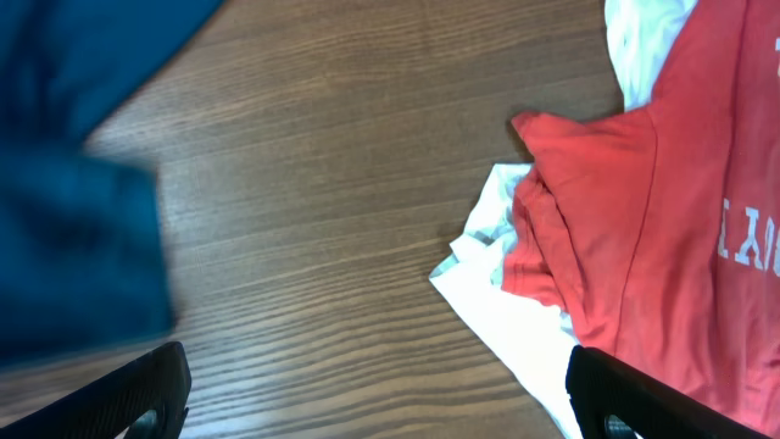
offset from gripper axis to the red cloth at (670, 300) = Right by 20.9 cm, down by 10.4 cm
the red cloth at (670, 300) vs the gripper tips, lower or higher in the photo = Higher
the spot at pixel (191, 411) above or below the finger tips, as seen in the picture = Below
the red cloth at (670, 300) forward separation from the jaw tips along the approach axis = 16.8 cm
